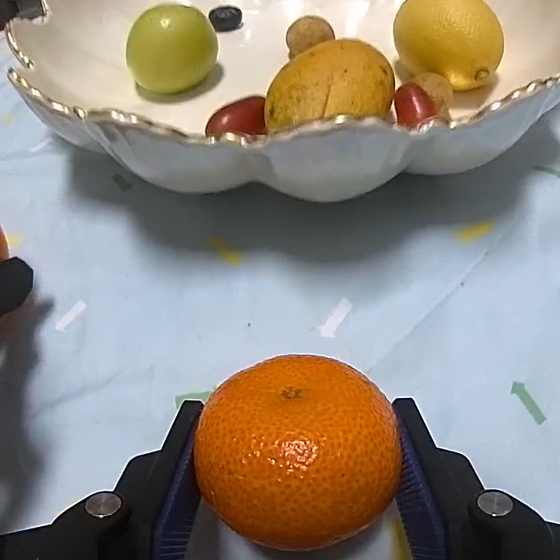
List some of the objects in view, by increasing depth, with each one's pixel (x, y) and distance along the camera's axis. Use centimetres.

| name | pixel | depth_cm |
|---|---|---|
| yellow lemon | [330, 79] | 17.7 |
| red date fruit | [413, 107] | 18.9 |
| red date fruit | [245, 116] | 19.4 |
| green apple | [171, 48] | 20.7 |
| small black object | [223, 18] | 26.6 |

